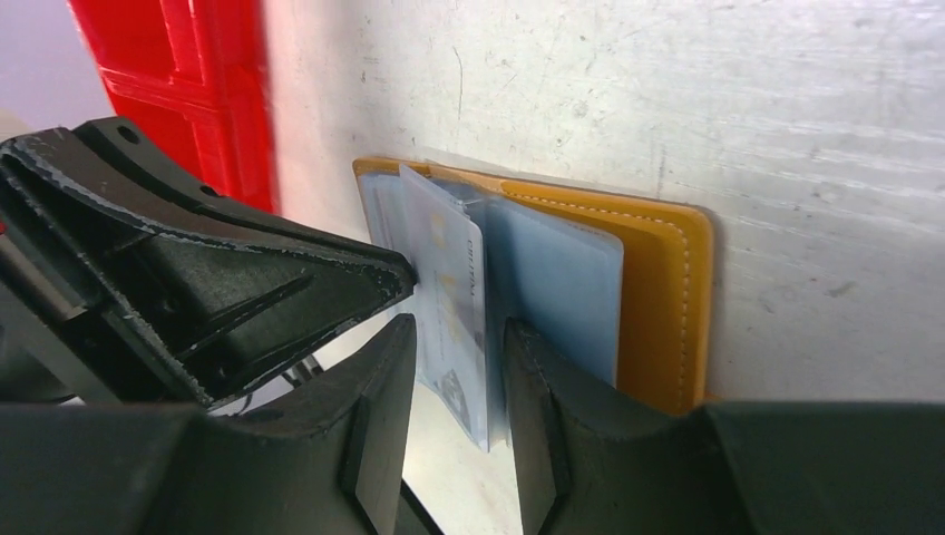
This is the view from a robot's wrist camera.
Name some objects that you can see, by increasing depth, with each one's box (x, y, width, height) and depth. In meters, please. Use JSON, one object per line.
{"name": "brown leather wallet", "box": [353, 158, 361, 257], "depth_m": 0.100}
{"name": "red plastic bin", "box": [70, 0, 204, 212], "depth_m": 0.268}

